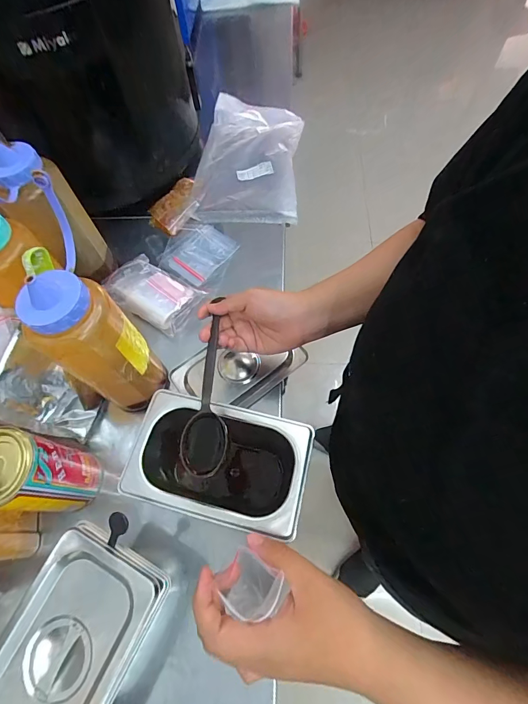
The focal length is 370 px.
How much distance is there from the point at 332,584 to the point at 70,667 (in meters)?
0.243

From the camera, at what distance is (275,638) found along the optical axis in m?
0.241

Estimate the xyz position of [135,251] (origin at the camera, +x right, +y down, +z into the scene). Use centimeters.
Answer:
(-22.4, -17.8, 63.0)

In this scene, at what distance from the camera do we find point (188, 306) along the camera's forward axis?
544 mm

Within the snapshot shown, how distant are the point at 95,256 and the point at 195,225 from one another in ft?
0.569

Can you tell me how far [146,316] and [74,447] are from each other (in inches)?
7.87

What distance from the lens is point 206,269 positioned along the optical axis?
587 mm

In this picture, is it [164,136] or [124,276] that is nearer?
[124,276]

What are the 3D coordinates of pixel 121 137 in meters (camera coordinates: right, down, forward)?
(-0.246, -0.370, 0.614)

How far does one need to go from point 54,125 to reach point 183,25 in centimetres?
72.3

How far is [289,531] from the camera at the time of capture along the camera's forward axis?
0.352 metres

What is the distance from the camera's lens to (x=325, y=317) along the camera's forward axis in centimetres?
40.3

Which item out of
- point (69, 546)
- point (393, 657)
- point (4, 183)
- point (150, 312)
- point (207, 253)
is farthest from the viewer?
point (207, 253)

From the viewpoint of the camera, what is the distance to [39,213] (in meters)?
0.443

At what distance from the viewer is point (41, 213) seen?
17.43 inches

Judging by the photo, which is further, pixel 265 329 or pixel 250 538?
pixel 265 329

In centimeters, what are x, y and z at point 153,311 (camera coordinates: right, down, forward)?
(-16.4, -6.3, 54.3)

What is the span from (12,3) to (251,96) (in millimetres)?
1180

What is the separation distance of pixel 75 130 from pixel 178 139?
7.17 inches

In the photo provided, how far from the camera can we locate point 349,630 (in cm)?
25.0

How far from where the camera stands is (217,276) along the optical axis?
58.9 cm

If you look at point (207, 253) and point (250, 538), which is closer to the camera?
point (250, 538)

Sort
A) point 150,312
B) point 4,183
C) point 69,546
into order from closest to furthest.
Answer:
point 69,546 → point 4,183 → point 150,312
